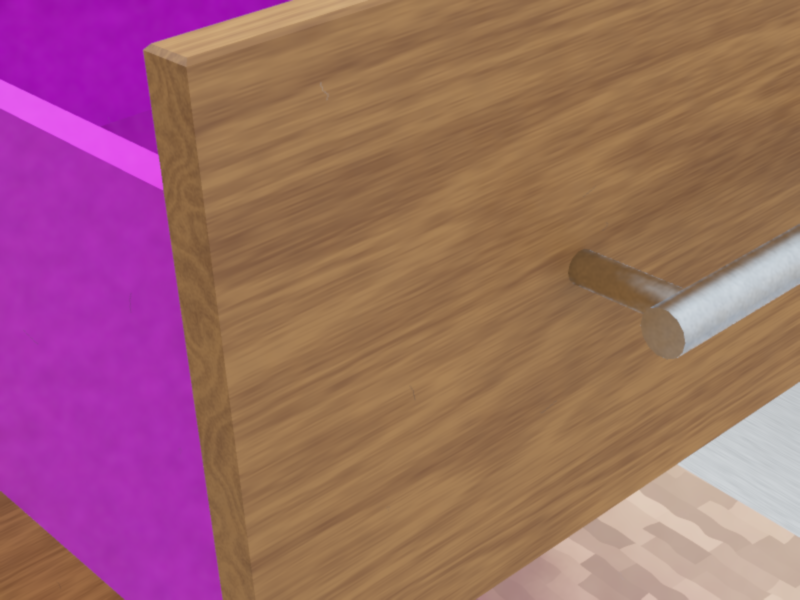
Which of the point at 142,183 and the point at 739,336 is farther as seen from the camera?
the point at 739,336

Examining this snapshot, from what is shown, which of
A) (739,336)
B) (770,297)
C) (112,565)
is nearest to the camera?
(770,297)

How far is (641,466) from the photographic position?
0.345 m

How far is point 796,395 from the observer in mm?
1818

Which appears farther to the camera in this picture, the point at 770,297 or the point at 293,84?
the point at 770,297

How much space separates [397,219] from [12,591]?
0.271 meters

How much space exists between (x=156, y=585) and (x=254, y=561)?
2.08 inches

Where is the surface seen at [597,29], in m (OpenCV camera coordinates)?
(0.039, -0.053, 0.279)

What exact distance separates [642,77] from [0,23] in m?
0.314

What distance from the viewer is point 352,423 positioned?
0.883ft

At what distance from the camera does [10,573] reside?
1.534ft

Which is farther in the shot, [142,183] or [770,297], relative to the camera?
[770,297]

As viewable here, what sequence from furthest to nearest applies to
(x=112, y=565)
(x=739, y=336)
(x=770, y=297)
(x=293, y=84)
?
(x=739, y=336)
(x=112, y=565)
(x=770, y=297)
(x=293, y=84)

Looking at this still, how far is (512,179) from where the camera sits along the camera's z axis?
277 millimetres

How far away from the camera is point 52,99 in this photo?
1.821 ft

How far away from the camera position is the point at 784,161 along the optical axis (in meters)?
0.343

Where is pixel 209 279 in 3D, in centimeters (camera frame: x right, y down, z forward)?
(-3.1, -0.3, 23.5)

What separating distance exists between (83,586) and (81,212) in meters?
0.256

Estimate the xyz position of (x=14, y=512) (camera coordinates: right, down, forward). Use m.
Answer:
(-0.125, 0.069, 0.460)

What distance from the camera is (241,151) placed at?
0.229 meters

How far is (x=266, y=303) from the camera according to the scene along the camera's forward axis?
0.244 m

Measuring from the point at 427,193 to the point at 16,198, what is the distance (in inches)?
3.43
